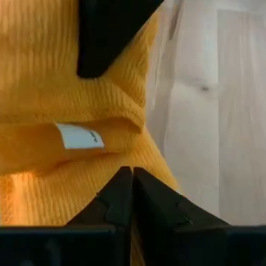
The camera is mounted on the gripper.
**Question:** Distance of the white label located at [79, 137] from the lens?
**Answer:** Approximately 9.6 cm.

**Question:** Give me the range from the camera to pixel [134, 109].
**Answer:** 10.9 cm.

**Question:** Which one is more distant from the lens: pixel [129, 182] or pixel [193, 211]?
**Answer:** pixel [129, 182]

